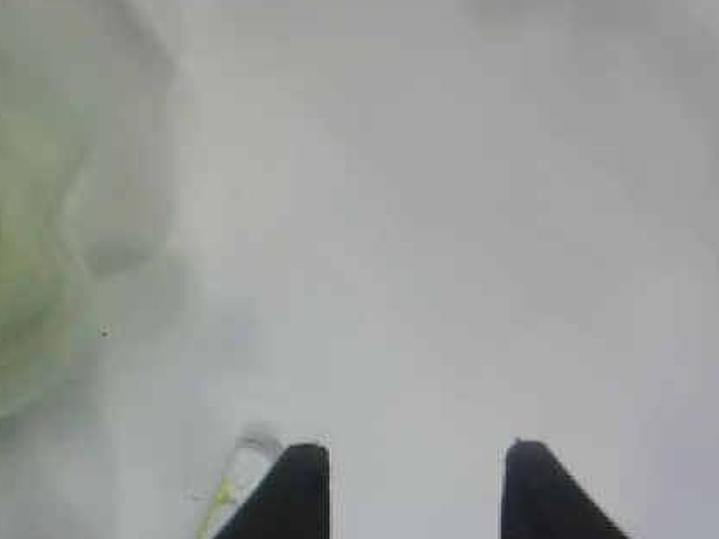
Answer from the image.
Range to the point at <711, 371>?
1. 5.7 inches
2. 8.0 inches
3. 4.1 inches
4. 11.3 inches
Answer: 4. 11.3 inches
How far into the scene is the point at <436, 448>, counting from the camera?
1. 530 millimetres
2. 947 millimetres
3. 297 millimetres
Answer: 3. 297 millimetres
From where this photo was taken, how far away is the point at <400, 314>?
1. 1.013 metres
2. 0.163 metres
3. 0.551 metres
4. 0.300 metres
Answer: 4. 0.300 metres
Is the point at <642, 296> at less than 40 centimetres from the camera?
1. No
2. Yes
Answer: 2. Yes
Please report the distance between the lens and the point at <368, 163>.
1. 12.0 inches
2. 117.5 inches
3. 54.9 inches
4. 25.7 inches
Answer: 1. 12.0 inches
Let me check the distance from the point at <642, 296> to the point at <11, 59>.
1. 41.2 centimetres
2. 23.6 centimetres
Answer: 2. 23.6 centimetres
